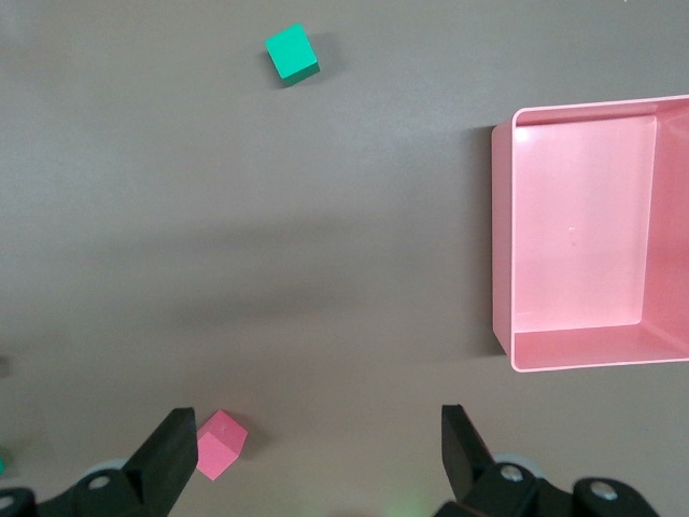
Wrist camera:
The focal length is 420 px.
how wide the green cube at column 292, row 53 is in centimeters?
The width of the green cube at column 292, row 53 is 5.1 cm.
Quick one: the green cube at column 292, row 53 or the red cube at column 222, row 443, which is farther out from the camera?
Of the red cube at column 222, row 443 and the green cube at column 292, row 53, the one farther from the camera is the red cube.
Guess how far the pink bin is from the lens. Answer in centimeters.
Seen from the camera, the pink bin lies at a depth of 54.7 cm.
